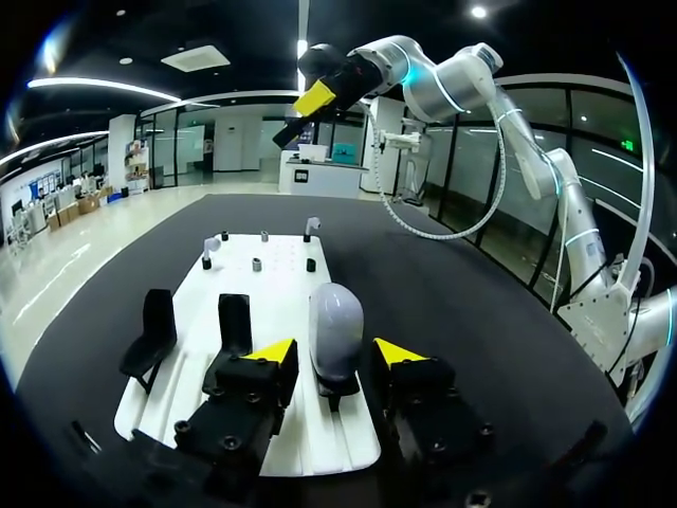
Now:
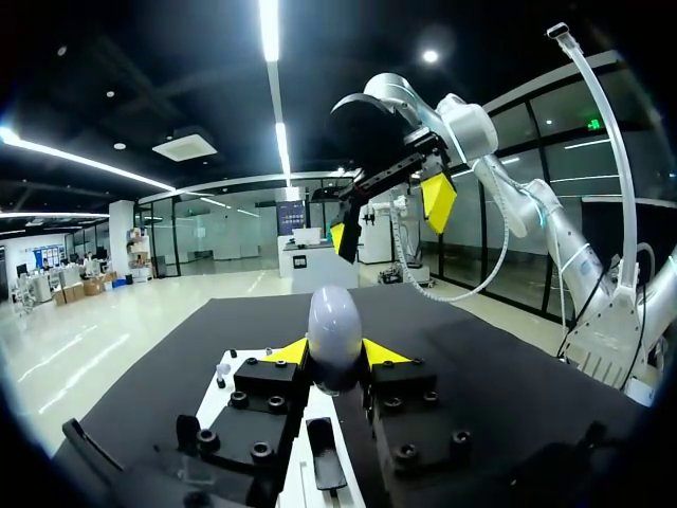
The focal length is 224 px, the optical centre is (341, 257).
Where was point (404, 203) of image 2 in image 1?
[417, 140]
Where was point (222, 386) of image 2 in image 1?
[208, 267]
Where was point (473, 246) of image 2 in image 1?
[477, 200]
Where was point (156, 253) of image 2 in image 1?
[154, 164]
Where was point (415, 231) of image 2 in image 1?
[422, 170]
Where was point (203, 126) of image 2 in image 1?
[219, 37]
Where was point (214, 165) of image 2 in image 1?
[225, 76]
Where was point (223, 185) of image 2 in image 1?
[232, 97]
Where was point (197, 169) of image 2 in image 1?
[206, 80]
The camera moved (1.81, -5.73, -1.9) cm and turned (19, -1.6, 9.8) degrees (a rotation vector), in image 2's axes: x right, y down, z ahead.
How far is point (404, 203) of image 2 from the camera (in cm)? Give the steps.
Match in image 1: (417, 140)
Lens distortion: too large to triangulate
Depth by eye ≈ 251.8 cm
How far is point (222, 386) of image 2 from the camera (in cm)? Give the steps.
Match in image 1: (208, 267)
Lens distortion: too large to triangulate
Depth by eye ≈ 22.1 cm
